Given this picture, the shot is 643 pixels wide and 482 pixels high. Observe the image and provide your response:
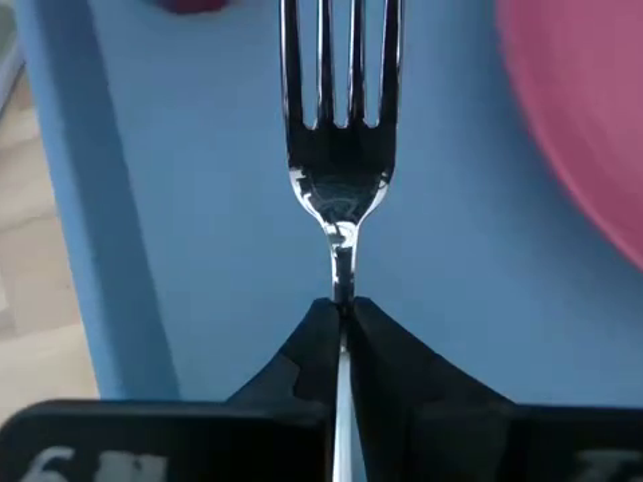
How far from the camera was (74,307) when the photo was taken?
0.592 ft

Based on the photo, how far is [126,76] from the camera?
186 mm

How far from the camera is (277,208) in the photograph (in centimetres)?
18.4

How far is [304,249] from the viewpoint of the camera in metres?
0.183

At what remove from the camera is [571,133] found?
0.540ft

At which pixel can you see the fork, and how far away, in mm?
[338,159], 109 mm

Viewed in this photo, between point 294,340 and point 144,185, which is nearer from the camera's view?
point 294,340

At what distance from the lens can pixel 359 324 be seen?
0.293 feet

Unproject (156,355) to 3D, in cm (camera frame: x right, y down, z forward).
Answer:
(-6.8, 4.7, 17.3)

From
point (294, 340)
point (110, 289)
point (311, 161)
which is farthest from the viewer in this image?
point (110, 289)

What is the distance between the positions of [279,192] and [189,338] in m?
0.073

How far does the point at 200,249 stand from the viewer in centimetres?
18.4

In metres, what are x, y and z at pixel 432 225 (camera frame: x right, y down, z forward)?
(0.046, -0.006, 0.183)

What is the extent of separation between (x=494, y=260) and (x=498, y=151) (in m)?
0.045

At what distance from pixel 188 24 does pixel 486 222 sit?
153mm

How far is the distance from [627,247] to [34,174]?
231 mm

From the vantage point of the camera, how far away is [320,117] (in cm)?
10.9

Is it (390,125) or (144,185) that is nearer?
(390,125)
